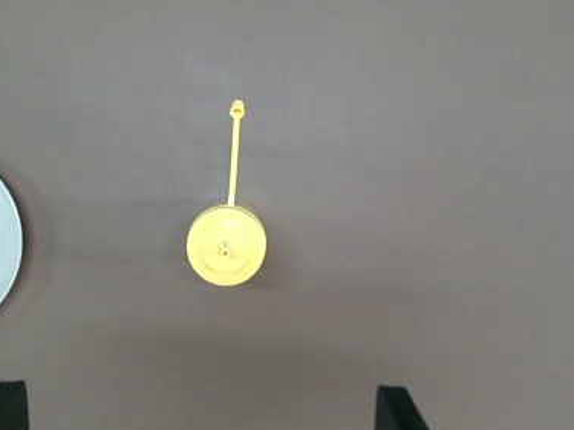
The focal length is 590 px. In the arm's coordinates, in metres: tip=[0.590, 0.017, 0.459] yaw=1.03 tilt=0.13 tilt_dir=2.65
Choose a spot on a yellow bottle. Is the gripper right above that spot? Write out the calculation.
Yellow bottle: pixel (224, 245)
Going straight down, the gripper lands at: (231, 266)
Offset right in the image ≈ -0.005 m
Offset up in the image ≈ 0.016 m
Image right, in the arm's axes = (cos(yaw), sin(yaw)) = (cos(1.03), sin(1.03)) = (0.515, 0.857)
Image up, in the arm's axes = (-sin(yaw), cos(yaw)) = (-0.857, 0.515)
Move = offset right × image right + offset up × image up = -0.005 × (0.515, 0.857) + 0.016 × (-0.857, 0.515) = (-0.016, 0.004) m
New position = tip + move = (0.590, 0.017) + (-0.016, 0.004) = (0.574, 0.021) m
Length of the move = √((-0.016)² + 0.004²) = 0.016 m
Lined up (within 0.02 m)? 0.016 < 0.02, so yes
